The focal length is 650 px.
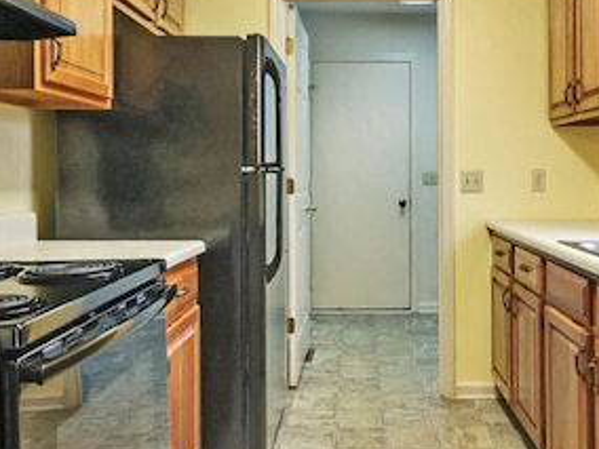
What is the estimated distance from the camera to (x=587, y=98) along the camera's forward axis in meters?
2.50

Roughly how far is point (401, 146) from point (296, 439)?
8.89 ft

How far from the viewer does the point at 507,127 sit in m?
3.00

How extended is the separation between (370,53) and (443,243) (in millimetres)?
2198

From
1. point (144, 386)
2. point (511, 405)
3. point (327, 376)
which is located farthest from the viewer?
point (327, 376)

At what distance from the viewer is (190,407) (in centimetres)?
219

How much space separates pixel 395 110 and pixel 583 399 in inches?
131

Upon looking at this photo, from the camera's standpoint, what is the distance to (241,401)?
7.63 ft

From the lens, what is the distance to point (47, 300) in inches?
49.1

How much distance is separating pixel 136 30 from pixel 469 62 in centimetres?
153

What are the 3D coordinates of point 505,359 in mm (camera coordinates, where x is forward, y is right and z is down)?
(2774, 903, 584)

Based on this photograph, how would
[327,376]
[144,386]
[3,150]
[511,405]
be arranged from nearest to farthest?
[144,386], [3,150], [511,405], [327,376]

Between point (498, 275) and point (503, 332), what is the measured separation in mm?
254

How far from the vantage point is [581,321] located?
5.89 ft

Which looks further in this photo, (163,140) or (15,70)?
(163,140)

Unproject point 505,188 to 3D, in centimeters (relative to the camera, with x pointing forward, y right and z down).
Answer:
(302, 100, -17)

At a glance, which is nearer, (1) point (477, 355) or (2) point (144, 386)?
(2) point (144, 386)

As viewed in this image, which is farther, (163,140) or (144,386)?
(163,140)

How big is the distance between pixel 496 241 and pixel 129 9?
1832 mm

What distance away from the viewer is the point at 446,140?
3040 millimetres

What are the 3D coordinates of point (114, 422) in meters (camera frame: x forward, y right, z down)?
(1.43, -0.38, 0.41)

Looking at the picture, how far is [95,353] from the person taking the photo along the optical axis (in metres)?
1.31

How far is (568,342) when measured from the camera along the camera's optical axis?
190 centimetres
